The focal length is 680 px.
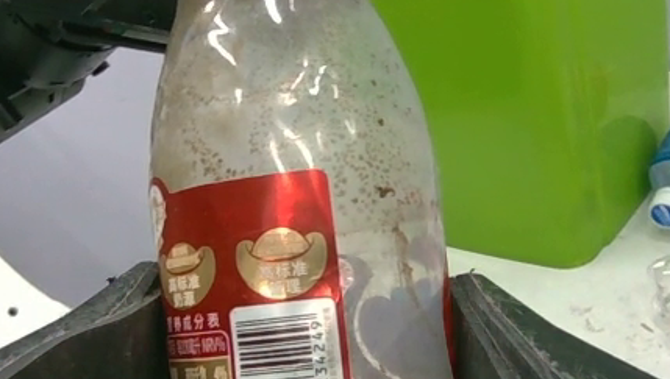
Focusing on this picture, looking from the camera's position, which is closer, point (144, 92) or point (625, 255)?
point (625, 255)

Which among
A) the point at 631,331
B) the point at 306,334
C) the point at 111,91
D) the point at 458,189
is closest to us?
the point at 306,334

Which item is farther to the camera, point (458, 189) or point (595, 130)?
point (458, 189)

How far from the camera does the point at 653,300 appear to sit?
0.56 metres

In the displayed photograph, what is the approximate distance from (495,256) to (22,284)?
42.7cm

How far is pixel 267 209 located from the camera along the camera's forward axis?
0.377 ft

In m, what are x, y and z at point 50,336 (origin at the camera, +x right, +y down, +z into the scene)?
(-0.043, 0.022, 0.100)

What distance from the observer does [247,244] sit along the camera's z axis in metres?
0.11

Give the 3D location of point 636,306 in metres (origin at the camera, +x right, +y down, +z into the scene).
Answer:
(0.247, 0.096, 0.554)

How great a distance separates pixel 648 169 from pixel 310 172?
1.954 ft

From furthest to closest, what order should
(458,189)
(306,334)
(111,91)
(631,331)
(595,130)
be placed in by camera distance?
(111,91), (458,189), (595,130), (631,331), (306,334)

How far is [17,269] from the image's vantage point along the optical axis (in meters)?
0.77

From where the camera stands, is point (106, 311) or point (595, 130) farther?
point (595, 130)

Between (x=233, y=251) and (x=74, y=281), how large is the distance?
0.75m

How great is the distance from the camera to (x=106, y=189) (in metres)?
0.77

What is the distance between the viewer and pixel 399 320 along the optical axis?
0.12 m

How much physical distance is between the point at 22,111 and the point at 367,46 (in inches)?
9.13

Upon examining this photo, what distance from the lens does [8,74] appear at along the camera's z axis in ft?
0.93

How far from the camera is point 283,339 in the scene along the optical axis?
112 millimetres

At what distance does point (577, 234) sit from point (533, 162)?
0.09m

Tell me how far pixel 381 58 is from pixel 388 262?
0.04 meters

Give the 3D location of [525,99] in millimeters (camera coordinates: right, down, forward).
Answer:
(151, -72, 540)

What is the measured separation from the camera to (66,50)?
0.845 ft
